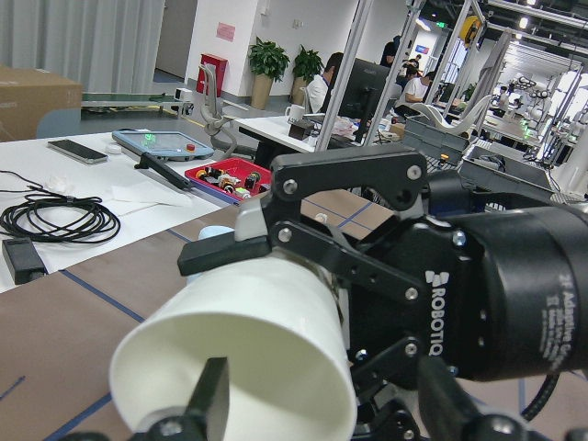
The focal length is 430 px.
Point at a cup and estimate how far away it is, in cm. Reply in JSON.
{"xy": [262, 312], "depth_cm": 13.1}
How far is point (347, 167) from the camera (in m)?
0.167
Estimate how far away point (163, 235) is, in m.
0.849
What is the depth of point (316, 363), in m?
0.165
